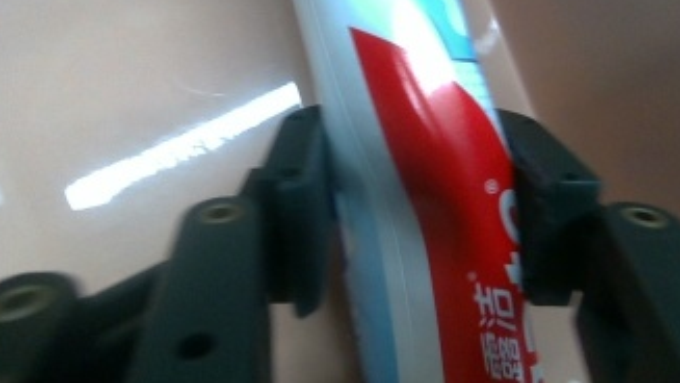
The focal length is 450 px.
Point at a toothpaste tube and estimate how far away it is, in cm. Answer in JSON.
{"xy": [454, 375], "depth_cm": 9.2}
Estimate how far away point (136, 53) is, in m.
0.110
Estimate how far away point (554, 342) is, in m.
0.126
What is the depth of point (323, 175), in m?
0.093
